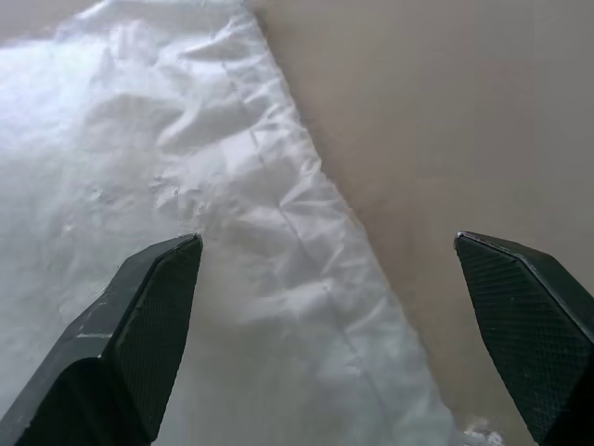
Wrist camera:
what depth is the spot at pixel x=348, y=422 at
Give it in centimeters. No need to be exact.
That's 11 cm.

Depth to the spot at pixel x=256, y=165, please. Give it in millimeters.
136 mm.

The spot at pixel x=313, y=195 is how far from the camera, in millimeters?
132 mm.

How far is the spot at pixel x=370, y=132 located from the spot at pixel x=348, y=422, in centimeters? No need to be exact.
About 10 cm.

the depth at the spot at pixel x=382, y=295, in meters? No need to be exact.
Maybe 0.12 m.

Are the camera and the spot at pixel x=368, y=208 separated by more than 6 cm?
yes

